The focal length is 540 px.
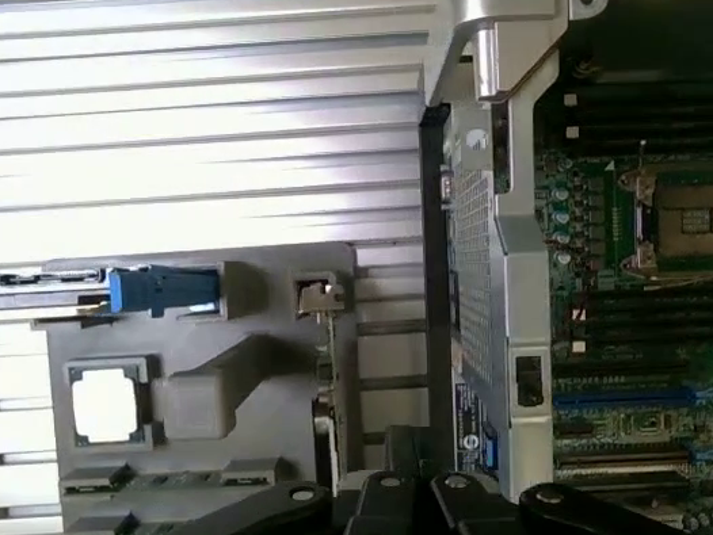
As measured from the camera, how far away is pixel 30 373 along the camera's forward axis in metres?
0.375

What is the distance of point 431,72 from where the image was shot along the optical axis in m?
0.287

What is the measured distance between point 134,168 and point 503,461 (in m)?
0.305

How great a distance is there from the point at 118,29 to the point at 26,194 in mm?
131

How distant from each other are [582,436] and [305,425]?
18.8 centimetres

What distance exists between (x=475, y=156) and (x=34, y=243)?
318 mm

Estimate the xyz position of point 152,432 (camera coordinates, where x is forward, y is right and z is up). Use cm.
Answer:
(35.7, -13.8, -11.2)

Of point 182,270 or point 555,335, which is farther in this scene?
point 555,335

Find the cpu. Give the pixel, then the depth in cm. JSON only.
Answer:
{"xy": [107, 404], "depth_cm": 35.2}

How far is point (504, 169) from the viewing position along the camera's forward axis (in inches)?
8.59

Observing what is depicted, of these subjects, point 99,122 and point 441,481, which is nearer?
point 441,481

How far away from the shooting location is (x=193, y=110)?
1.220 feet

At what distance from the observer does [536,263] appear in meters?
0.200

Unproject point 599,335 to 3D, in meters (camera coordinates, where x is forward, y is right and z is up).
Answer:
(0.351, 0.163, -0.045)

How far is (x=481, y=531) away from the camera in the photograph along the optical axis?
8.5cm

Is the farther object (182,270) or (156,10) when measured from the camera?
(156,10)

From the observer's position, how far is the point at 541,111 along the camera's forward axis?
0.352 meters

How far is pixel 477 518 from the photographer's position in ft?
0.306
